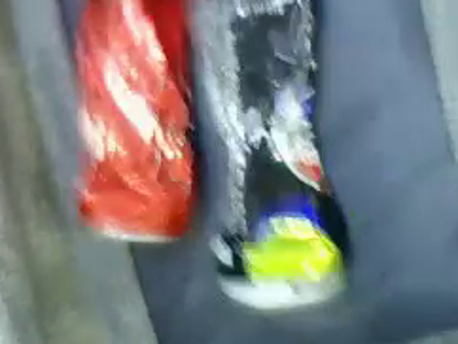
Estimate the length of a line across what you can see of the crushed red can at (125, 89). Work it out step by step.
Physical span ≈ 4.5 cm
Edges: (80, 89), (188, 89)
Span in the image = 188 - 80 = 108 px
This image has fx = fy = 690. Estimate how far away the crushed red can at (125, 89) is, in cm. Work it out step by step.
Distance from the camera = focal length × physical span / span in the image = 690 × 4.5 / 108 = 28.8 cm
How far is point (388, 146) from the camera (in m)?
0.304
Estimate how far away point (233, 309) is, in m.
0.324
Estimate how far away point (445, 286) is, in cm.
31.3
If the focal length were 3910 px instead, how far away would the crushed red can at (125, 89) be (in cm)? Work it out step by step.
Distance from the camera = focal length × physical span / span in the image = 3910 × 4.5 / 108 = 162.9 cm
